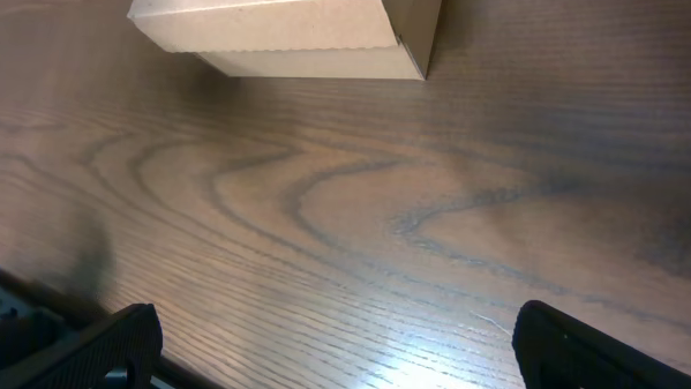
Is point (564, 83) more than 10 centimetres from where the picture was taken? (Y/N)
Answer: Y
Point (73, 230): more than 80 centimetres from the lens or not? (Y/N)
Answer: N
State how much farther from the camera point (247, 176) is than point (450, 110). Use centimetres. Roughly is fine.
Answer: 7
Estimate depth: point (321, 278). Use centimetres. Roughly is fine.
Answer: 28
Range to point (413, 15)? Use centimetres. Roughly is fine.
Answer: 23
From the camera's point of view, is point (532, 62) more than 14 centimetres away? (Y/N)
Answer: Y
